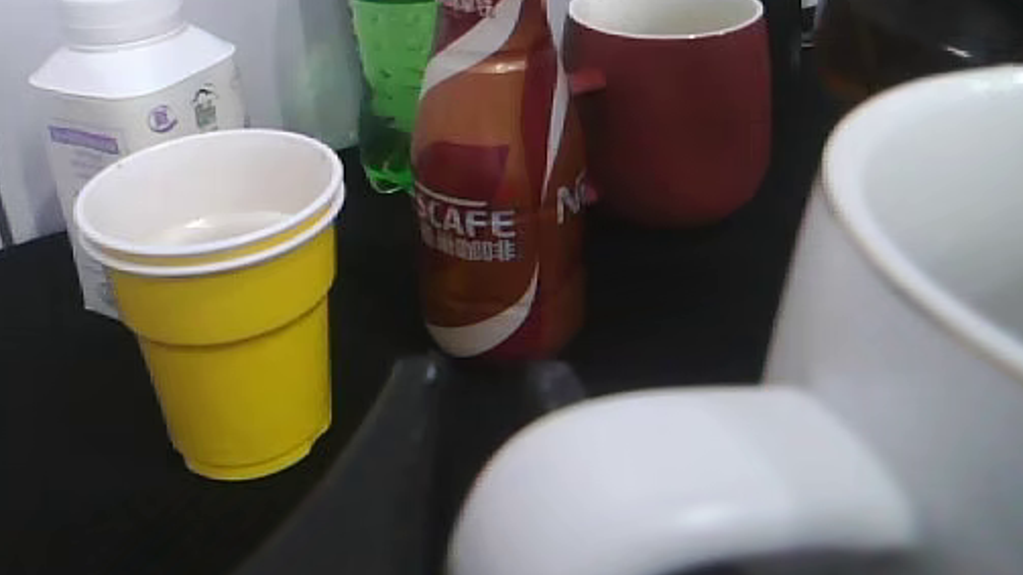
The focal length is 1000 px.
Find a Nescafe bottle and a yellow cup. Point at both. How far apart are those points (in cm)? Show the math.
Nescafe bottle: pixel (497, 155), depth ≈ 29.0 cm
Yellow cup: pixel (204, 299), depth ≈ 24.9 cm
Offset across the image ≈ 8.3 cm
Depth offset = 29.0 − 24.9 = 4.1 cm
Total distance = √(offset across the image² + depth offset²) = √(8.3² + 4.1²) = 9.3 cm
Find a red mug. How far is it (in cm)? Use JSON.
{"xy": [666, 55], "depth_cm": 36.2}
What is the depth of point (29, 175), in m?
0.399
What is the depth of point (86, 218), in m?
0.260
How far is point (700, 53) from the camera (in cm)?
36.2
